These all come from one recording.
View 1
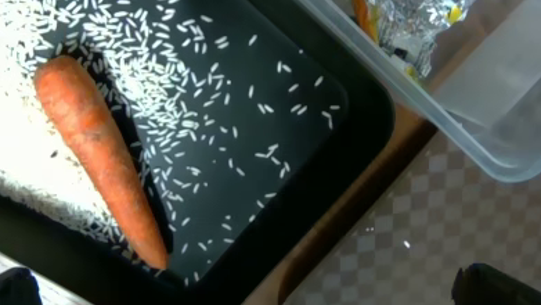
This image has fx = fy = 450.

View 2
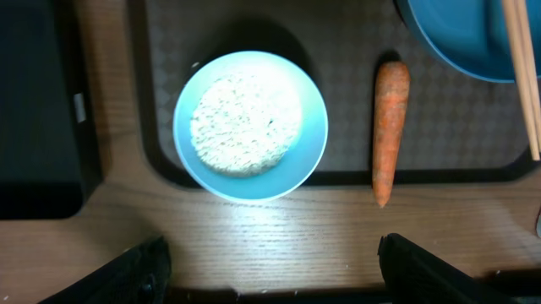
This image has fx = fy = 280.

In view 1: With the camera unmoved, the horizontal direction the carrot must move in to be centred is right.
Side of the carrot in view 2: right.
